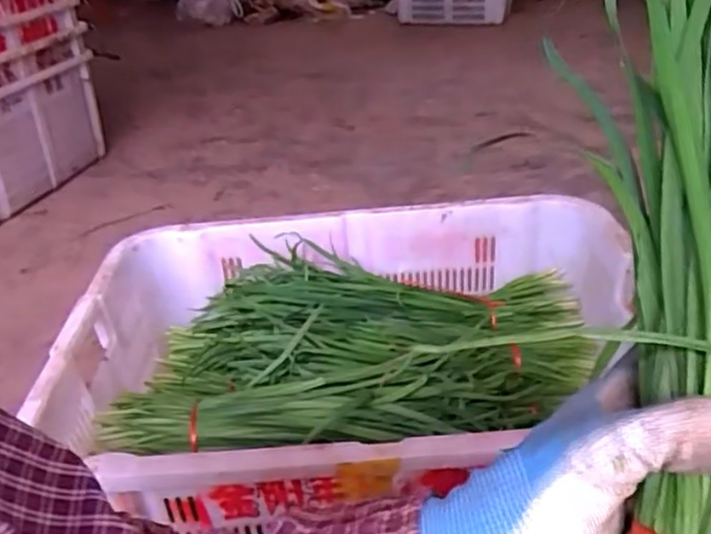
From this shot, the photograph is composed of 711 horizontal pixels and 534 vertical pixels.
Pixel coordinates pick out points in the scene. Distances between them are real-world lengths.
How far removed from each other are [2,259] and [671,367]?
4.878ft

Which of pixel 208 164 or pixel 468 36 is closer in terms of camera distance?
pixel 208 164

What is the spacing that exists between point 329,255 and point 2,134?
1.080m

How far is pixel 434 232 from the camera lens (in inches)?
36.21

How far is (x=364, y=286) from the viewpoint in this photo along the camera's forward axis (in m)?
0.885

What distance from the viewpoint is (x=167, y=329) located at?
2.971 ft

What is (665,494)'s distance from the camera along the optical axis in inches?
9.34

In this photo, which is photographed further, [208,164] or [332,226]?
[208,164]

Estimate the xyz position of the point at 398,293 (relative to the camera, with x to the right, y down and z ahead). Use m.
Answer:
(0.057, 0.035, 0.892)

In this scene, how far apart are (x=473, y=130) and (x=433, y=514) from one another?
72.58 inches

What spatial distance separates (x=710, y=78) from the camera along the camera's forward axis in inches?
10.45

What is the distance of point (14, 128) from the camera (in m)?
1.542

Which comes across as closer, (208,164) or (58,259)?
(58,259)

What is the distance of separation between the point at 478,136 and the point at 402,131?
0.864 ft

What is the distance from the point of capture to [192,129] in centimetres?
187.9

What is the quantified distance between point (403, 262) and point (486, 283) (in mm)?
134

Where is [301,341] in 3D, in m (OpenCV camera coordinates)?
(-0.062, 0.087, 0.771)

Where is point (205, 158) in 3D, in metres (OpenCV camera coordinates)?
(-0.403, -0.291, 1.782)

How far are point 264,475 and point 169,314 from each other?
1.356 ft

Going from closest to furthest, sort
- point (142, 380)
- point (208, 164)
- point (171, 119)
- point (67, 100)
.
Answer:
point (142, 380), point (67, 100), point (208, 164), point (171, 119)

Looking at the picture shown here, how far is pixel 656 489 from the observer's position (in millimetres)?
240

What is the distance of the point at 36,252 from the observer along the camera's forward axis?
4.894 feet

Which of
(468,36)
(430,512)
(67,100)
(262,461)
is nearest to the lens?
(430,512)
